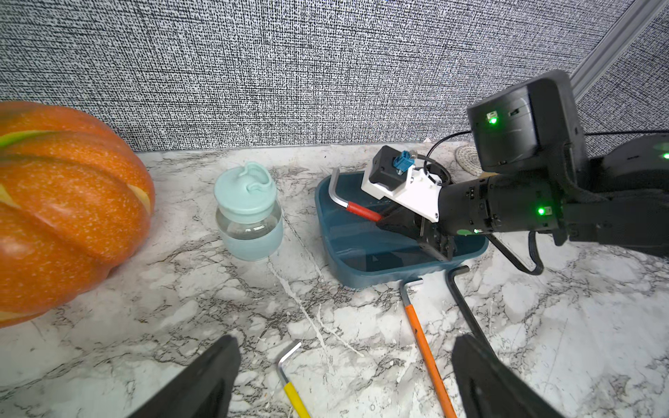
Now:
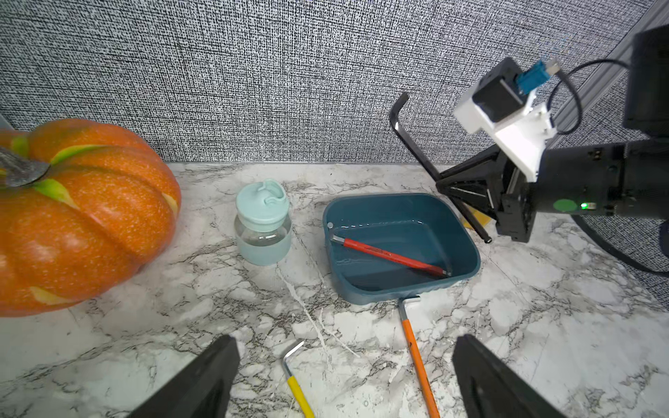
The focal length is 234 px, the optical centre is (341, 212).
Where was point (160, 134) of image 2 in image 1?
[132, 120]
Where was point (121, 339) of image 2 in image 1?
[93, 352]
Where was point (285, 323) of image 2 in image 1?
[279, 323]
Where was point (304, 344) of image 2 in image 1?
[302, 345]
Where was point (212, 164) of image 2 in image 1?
[194, 151]
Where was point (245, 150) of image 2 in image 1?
[230, 134]
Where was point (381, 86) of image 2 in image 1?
[376, 55]
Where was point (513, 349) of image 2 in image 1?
[530, 337]
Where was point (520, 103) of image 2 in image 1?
moved
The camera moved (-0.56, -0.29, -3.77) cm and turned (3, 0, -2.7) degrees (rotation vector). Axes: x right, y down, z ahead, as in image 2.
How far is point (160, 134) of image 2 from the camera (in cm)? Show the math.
Match in image 1: (132, 120)
Lens distortion: small
Corrected for the turn = (132, 120) rotated by (-3, 0, 2.7) degrees = (140, 124)
Parallax in x = 140 - 160 = -20 px
Pixels from centre = 140 - 341 = -201 px
Depth = (focal length × move right - pixels from centre × move ahead) / parallax = (234 × (-0.56) - (-201) × (-3.77)) / (-20) = (-131.04 - 757.77) / (-20) = -888.81 / (-20) = 44.4 cm
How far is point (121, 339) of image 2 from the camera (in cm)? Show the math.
Match in image 1: (93, 352)
Lens distortion: small, but non-square pixels can throw off triangulation
Depth by eye ≈ 26.8 cm
